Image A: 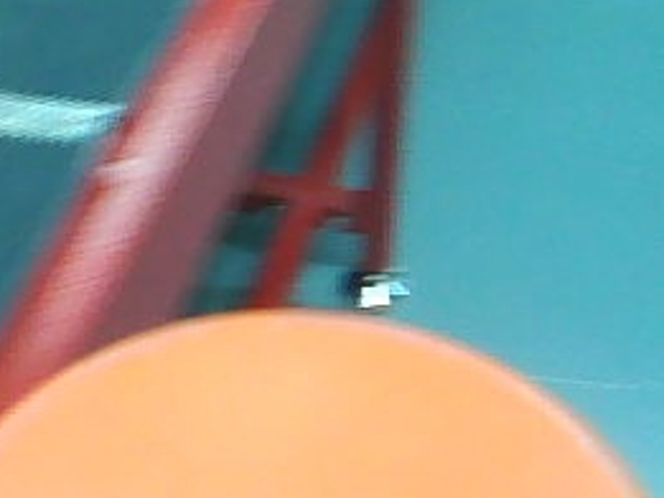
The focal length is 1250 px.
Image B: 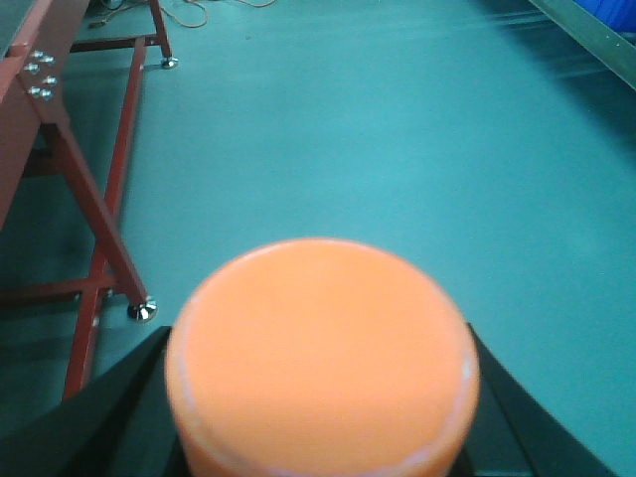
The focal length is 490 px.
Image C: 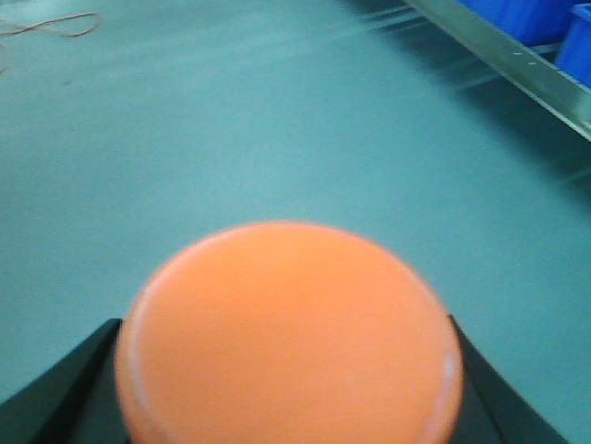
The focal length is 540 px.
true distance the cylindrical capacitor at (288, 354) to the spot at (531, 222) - 157 cm.
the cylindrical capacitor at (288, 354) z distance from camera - 9 cm.
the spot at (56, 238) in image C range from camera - 154 cm.
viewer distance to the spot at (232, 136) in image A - 68 cm.
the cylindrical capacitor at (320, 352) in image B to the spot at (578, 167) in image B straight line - 184 cm.
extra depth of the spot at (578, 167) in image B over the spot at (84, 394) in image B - 157 cm.
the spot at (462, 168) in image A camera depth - 188 cm.
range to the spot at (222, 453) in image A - 9 cm.
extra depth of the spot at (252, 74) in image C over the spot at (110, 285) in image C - 67 cm.
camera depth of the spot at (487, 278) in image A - 172 cm.
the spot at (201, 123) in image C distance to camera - 193 cm.
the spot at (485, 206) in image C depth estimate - 156 cm.
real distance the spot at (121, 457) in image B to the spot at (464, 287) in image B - 133 cm.
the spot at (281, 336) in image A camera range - 10 cm.
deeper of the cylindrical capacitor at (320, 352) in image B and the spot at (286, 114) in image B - The spot at (286, 114) in image B.
